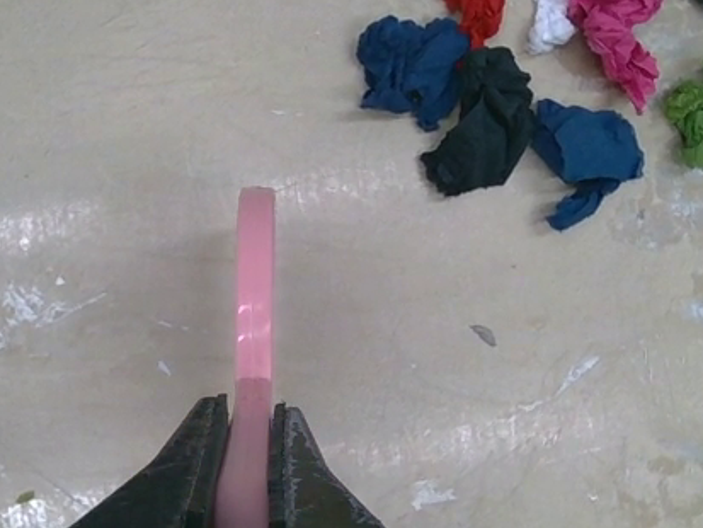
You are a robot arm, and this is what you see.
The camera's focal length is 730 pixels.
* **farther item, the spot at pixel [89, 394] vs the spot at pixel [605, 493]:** the spot at pixel [605, 493]
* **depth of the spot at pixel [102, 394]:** 31 centimetres
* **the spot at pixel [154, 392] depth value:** 32 centimetres
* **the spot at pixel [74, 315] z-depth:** 31 centimetres
